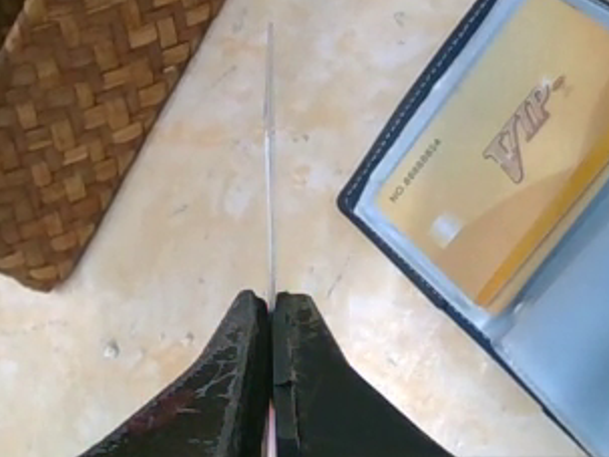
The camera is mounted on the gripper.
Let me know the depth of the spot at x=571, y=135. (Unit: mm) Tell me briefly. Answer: Approximately 249 millimeters.
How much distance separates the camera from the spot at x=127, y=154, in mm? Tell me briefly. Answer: Close to 371 millimeters.
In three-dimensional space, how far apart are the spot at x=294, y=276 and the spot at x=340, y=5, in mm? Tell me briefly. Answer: Just about 104 millimeters.
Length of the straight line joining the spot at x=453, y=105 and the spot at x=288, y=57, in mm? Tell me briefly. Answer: Looks like 87 millimeters.
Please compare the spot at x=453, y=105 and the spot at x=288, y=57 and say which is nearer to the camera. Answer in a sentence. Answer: I'd say the spot at x=453, y=105.
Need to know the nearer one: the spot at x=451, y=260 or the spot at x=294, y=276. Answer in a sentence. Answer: The spot at x=451, y=260 is nearer the lens.
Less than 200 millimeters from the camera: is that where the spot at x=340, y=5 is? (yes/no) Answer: no
